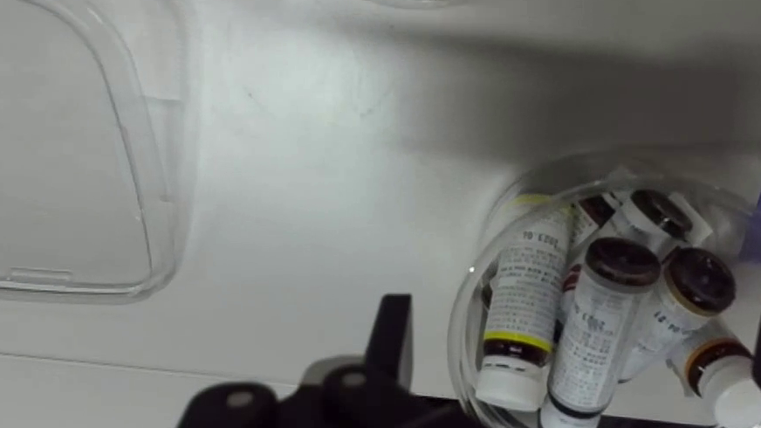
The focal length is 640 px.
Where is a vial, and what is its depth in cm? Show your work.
Location: (621, 261)
Opposite edges: (564, 328), (625, 352)
Apparent span = √((625 - 564)² + (352 - 328)²) = 66 px
Actual span ≈ 2.2 cm
Depth = focal length · actual span / apparent span = 640 · 2.2 / 66 = 21.3 cm
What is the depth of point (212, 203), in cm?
27.1
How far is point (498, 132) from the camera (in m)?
0.257
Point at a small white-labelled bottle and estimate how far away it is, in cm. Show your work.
Location: (520, 322)
Opposite edges: (507, 408), (536, 221)
Apparent span = √((536 - 507)² + (408 - 221)²) = 189 px
Actual span ≈ 6.7 cm
Depth = focal length · actual span / apparent span = 640 · 6.7 / 189 = 22.7 cm
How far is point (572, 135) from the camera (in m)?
0.257
